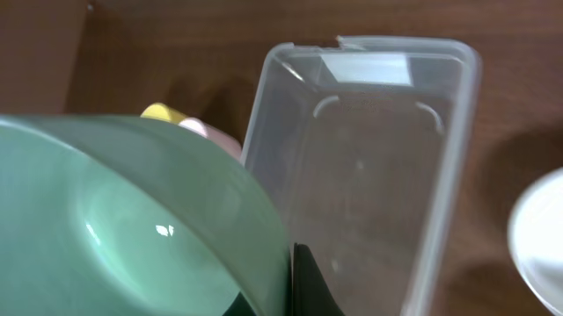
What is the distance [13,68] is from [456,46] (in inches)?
35.46

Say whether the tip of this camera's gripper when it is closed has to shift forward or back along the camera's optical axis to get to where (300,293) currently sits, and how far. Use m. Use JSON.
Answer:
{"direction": "back", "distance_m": 0.031}

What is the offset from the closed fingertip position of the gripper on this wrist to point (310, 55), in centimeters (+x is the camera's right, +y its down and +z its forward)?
(3.0, -13.3, 18.0)

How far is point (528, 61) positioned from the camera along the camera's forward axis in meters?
0.260

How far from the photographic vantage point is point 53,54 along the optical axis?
725 millimetres

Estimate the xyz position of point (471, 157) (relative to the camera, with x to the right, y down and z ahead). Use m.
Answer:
(0.185, 0.001, 0.272)

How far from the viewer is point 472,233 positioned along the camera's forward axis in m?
0.264

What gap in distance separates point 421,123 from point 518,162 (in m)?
0.089

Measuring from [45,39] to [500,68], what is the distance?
93.7 centimetres

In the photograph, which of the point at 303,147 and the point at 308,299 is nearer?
the point at 308,299

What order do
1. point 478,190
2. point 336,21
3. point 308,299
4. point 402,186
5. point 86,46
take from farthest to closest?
1. point 86,46
2. point 336,21
3. point 402,186
4. point 478,190
5. point 308,299

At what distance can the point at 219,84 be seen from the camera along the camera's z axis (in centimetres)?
45.8

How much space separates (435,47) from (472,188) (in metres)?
0.140

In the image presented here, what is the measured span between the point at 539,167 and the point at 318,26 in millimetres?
284

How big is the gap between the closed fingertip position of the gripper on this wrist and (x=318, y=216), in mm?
255

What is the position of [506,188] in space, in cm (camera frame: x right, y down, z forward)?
(20.6, 2.9, 25.6)

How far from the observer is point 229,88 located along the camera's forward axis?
17.55 inches

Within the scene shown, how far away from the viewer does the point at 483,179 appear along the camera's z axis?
26.5 cm

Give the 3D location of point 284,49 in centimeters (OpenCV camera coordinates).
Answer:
(0.6, -10.7, 28.4)

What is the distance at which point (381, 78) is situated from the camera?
0.286 m

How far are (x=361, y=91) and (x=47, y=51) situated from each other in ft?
2.643

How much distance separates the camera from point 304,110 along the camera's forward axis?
0.369 metres

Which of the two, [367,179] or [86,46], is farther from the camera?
[86,46]

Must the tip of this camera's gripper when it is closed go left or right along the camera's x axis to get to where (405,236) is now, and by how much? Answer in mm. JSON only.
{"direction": "right", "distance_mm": 131}

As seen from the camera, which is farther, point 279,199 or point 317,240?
point 279,199

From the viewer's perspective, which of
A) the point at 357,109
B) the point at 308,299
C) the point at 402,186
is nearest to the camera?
the point at 308,299

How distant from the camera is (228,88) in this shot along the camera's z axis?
0.447 m
